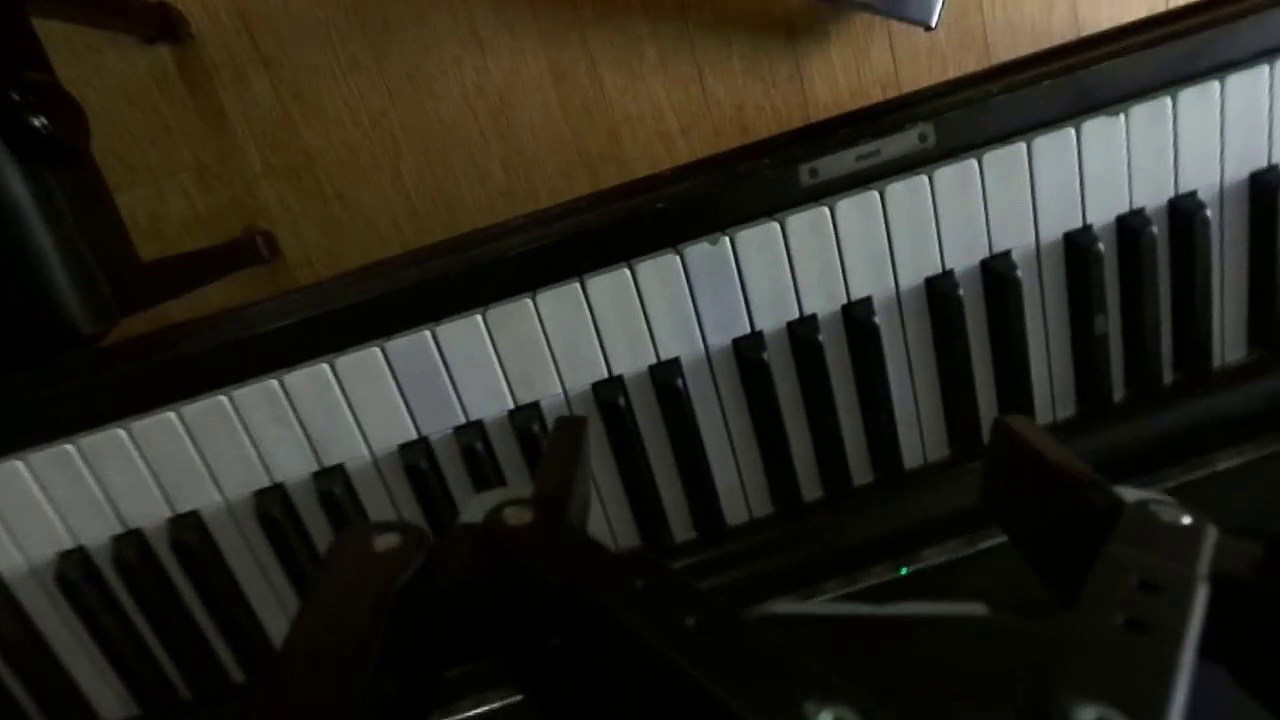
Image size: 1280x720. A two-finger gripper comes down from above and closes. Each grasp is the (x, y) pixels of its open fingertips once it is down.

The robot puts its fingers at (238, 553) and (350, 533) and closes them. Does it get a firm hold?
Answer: Yes

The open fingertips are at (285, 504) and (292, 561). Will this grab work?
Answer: No

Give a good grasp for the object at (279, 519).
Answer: [[260, 546], [317, 519]]

